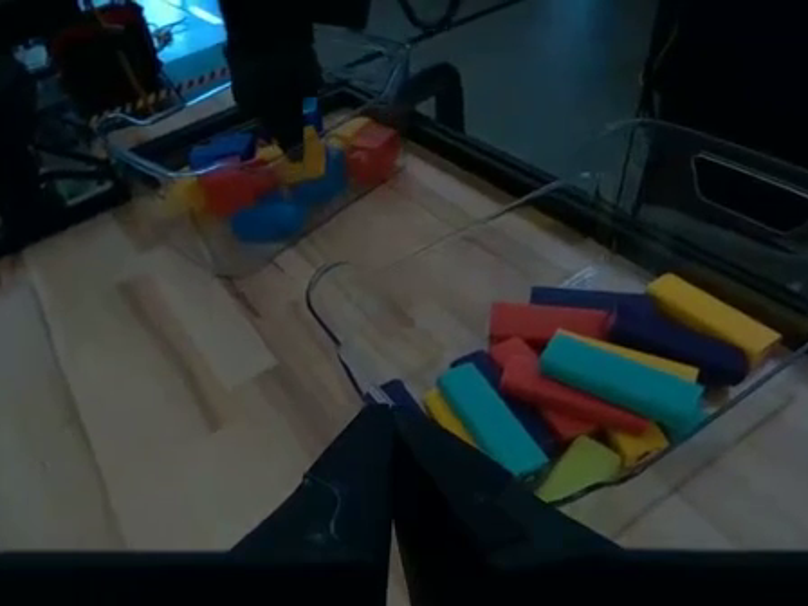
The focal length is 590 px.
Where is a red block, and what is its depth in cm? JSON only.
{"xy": [525, 321], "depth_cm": 36.6}
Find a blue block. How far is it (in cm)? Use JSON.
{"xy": [473, 399], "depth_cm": 32.0}
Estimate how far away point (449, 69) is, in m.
0.632
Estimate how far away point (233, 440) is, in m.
0.369
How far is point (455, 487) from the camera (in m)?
0.072
